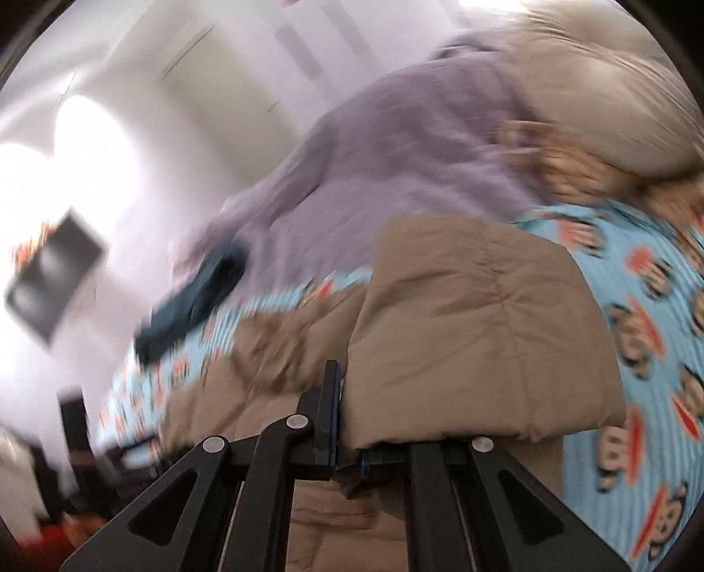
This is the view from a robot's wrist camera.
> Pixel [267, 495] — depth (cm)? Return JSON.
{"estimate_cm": 4.7}
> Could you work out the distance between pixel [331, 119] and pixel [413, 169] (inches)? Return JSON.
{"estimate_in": 16.8}
